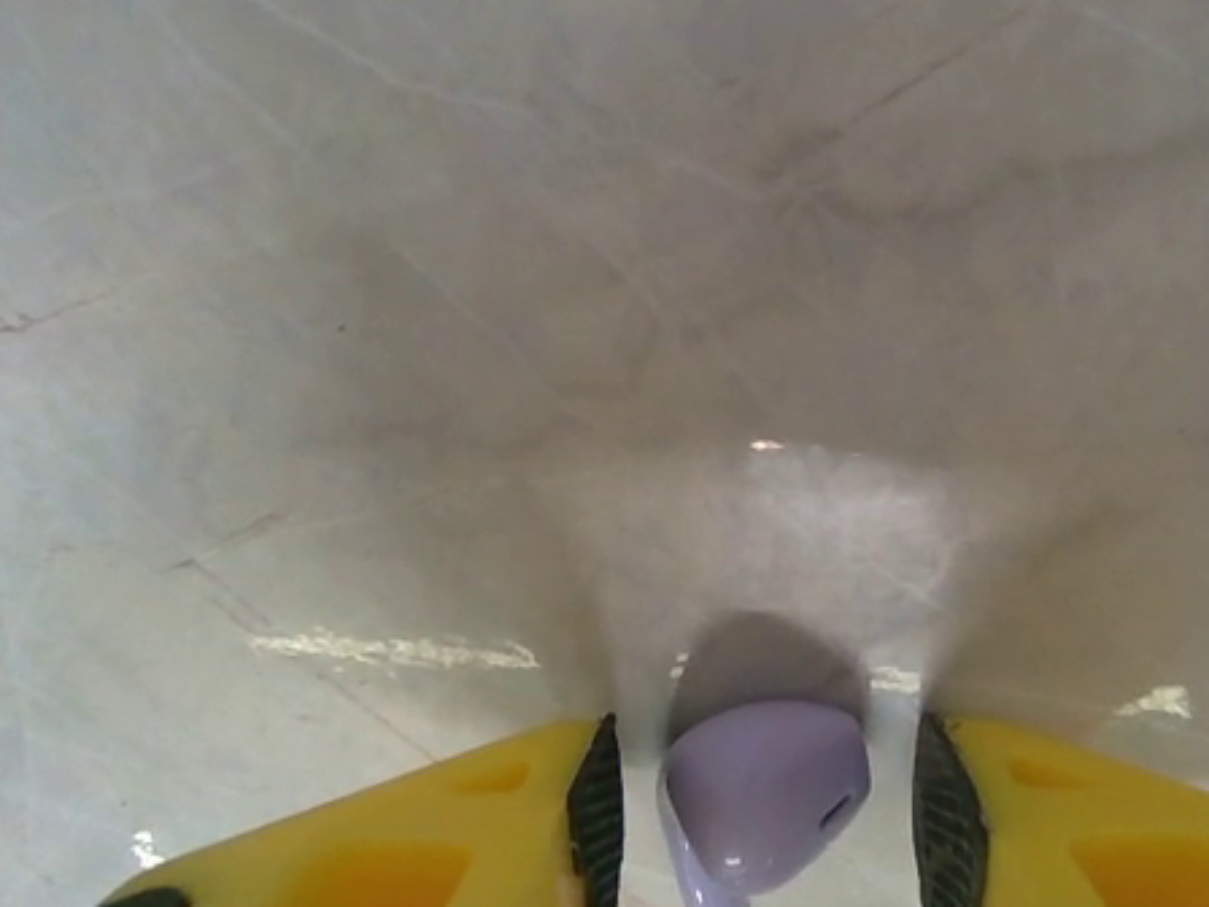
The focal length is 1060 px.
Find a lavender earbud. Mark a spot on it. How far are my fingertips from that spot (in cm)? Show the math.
Where the fingertips would meet: pixel (765, 773), depth ≈ 9.3 cm
Lavender earbud: pixel (767, 789), depth ≈ 8.7 cm
Forward = object depth − fingertip depth = 8.7 − 9.3 = -0.6 cm
Right of the fingertips ≈ 0.0 cm
Down from the fingertips ≈ -0.1 cm
Distance = √(forward² + right² + down²) = √((-0.6)² + 0.0² + (-0.1)²) = 0.6 cm
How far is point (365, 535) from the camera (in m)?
0.085
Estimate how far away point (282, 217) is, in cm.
7.1
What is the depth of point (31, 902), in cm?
12.0
